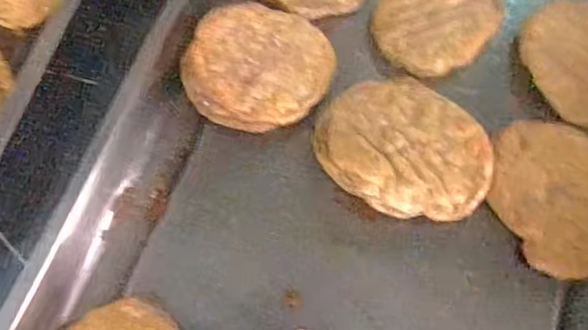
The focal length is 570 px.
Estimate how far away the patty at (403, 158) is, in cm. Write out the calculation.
Edges: (313, 151), (494, 152)
True size ≈ 13.2 cm
Size in pixels = sqrt((494 - 313)^2 + (152 - 151)^2) = 181 px
Distance = focal length * true size / size in pixels = 570 * 13.2 / 181 = 41.6 cm
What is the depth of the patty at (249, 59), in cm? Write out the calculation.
Edges: (179, 67), (335, 67)
True size ≈ 11.9 cm
Size in pixels = 335 - 179 = 156 px
Distance = focal length * true size / size in pixels = 570 * 11.9 / 156 = 43.5 cm
